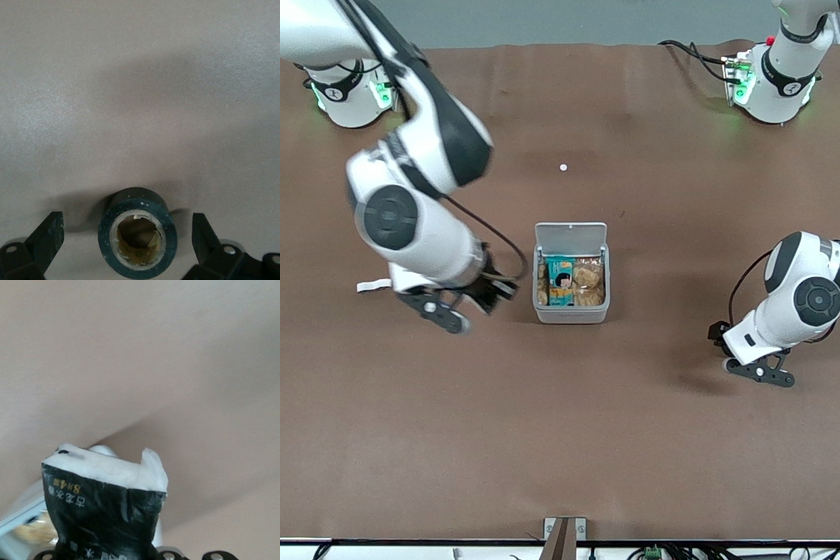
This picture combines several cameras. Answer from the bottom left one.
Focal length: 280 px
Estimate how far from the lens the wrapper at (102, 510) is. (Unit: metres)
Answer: about 0.096 metres
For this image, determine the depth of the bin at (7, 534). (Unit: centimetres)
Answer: about 27.1 centimetres
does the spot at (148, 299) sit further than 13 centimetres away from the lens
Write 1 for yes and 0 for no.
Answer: 1
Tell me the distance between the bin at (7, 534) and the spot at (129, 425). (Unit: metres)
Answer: about 0.182 metres
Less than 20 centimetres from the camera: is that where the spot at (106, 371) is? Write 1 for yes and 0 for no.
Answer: 0
